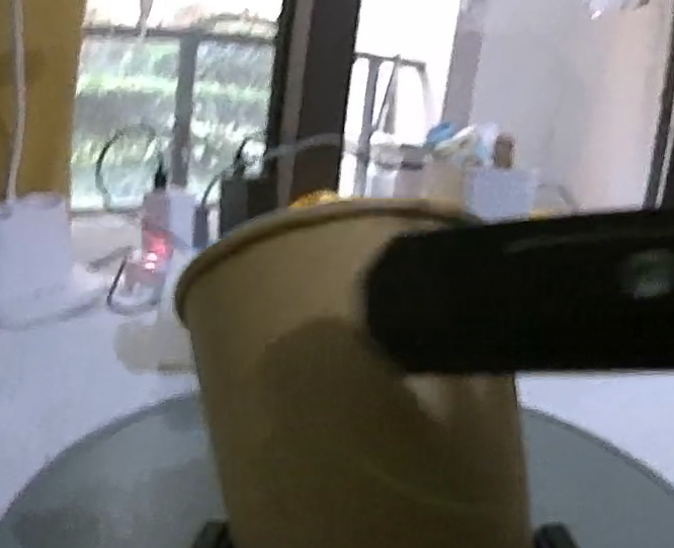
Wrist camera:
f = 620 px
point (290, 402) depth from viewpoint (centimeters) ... 9.3
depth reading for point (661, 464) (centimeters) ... 29.9
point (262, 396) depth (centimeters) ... 9.5
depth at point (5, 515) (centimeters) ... 20.9
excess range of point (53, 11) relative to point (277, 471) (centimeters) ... 33.6
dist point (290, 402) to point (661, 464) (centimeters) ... 29.0
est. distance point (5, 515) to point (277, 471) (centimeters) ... 18.2
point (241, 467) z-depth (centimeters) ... 9.6
